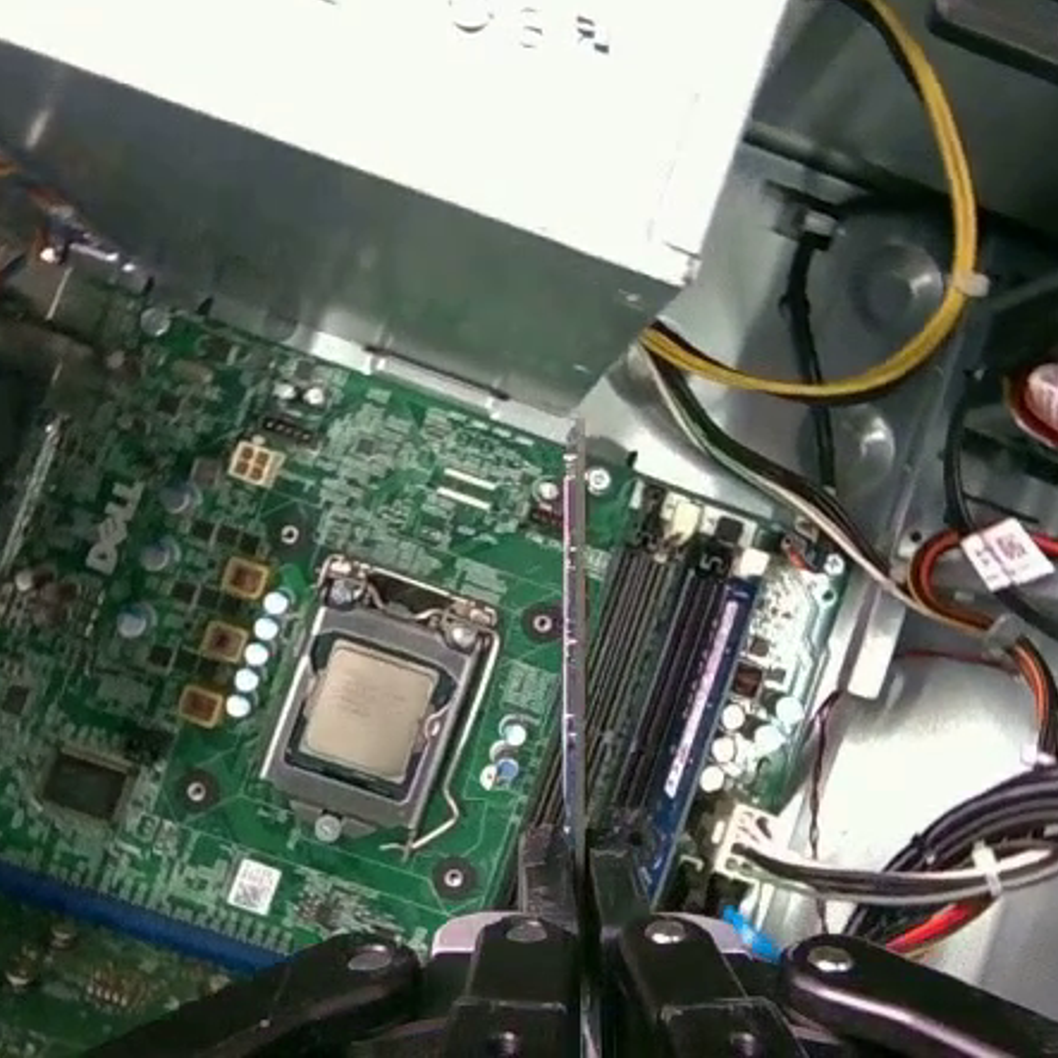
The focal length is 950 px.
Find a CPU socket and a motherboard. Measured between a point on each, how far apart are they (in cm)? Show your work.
CPU socket: at (397, 650), depth ≈ 26.1 cm
Motherboard: at (232, 722), depth ≈ 26.3 cm
Offset in the image plane ≈ 5.0 cm
Depth offset = 26.3 - 26.1 = 0.2 cm
Distance = √(offset in the image plane² + depth offset²) = √(5.0² + 0.2²) = 5.0 cm
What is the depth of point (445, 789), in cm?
26.0
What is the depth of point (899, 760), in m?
0.290
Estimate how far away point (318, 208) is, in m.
0.154
